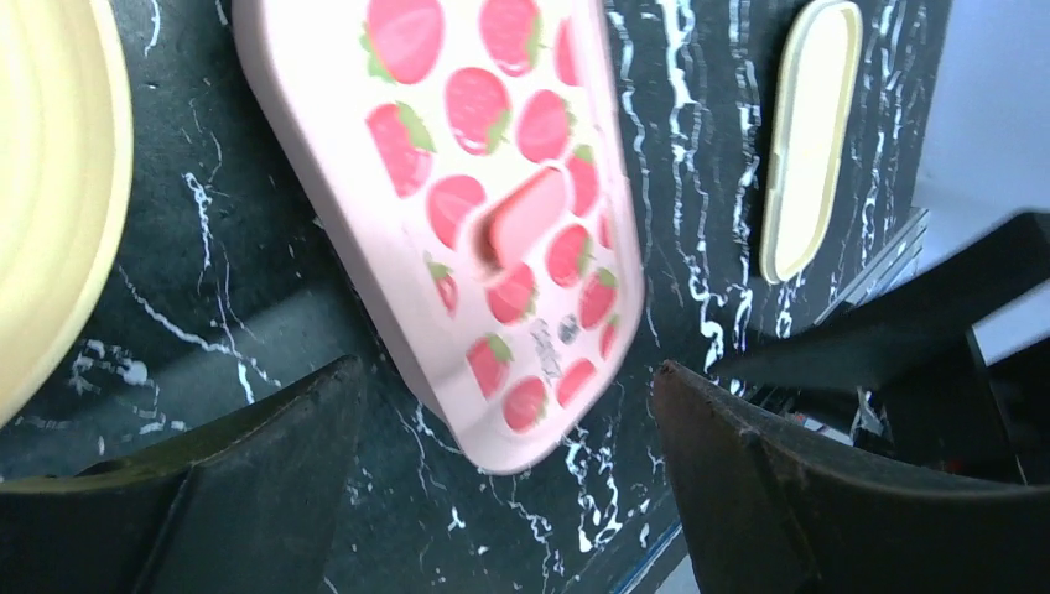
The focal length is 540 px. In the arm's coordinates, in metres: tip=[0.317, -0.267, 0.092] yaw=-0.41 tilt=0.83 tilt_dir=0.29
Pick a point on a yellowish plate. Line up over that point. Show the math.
Yellowish plate: pixel (63, 73)
Where the gripper would land: (474, 346)
Offset right in the picture ≈ -0.077 m
Offset up in the picture ≈ 0.075 m
Picture right, in the arm's axes = (cos(yaw), sin(yaw)) = (cos(-0.41), sin(-0.41)) = (0.917, -0.399)
Picture up, in the arm's axes = (-sin(yaw), cos(yaw)) = (0.399, 0.917)
Move = offset right · picture right + offset up · picture up = -0.077 · (0.917, -0.399) + 0.075 · (0.399, 0.917) = (-0.041, 0.099) m
Target = tip + move = (0.317, -0.267) + (-0.041, 0.099) = (0.276, -0.168) m
Length of the move = √((-0.041)² + 0.099²) = 0.107 m
Already lined up (within 0.02 m)? 0.107 ≥ 0.02, so no
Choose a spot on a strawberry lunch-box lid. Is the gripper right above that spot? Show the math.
Strawberry lunch-box lid: pixel (438, 104)
Where the gripper would land: (474, 346)
Offset right in the picture ≈ -0.008 m
Offset up in the picture ≈ 0.069 m
Picture right, in the arm's axes = (cos(yaw), sin(yaw)) = (cos(-0.41), sin(-0.41)) = (0.917, -0.399)
Picture up, in the arm's axes = (-sin(yaw), cos(yaw)) = (0.399, 0.917)
Move = offset right · picture right + offset up · picture up = -0.008 · (0.917, -0.399) + 0.069 · (0.399, 0.917) = (0.020, 0.066) m
Target = tip + move = (0.317, -0.267) + (0.020, 0.066) = (0.337, -0.201) m
Length of the move = √(0.020² + 0.066²) = 0.069 m
Lined up (within 0.02 m)? 0.069 ≥ 0.02, so no
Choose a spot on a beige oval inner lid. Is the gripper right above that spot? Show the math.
Beige oval inner lid: pixel (821, 50)
Where the gripper would land: (474, 346)
Offset right in the picture ≈ 0.308 m
Offset up in the picture ≈ 0.096 m
Picture right, in the arm's axes = (cos(yaw), sin(yaw)) = (cos(-0.41), sin(-0.41)) = (0.917, -0.399)
Picture up, in the arm's axes = (-sin(yaw), cos(yaw)) = (0.399, 0.917)
Move = offset right · picture right + offset up · picture up = 0.308 · (0.917, -0.399) + 0.096 · (0.399, 0.917) = (0.321, -0.035) m
Target = tip + move = (0.317, -0.267) + (0.321, -0.035) = (0.638, -0.302) m
Length of the move = √(0.321² + (-0.035)²) = 0.323 m
Lined up (within 0.02 m)? 0.323 ≥ 0.02, so no
